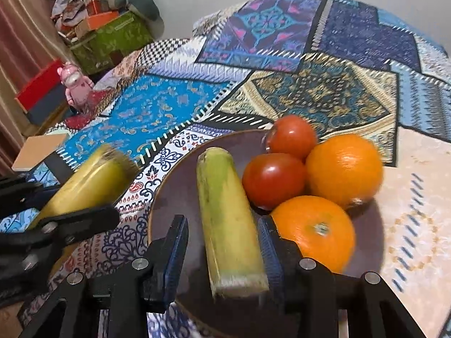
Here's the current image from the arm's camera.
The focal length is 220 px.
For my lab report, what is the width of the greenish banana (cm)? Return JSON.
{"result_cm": 3.5}

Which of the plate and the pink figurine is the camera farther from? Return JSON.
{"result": "pink figurine"}

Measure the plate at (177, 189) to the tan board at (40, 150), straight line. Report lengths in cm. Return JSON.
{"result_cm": 57.7}

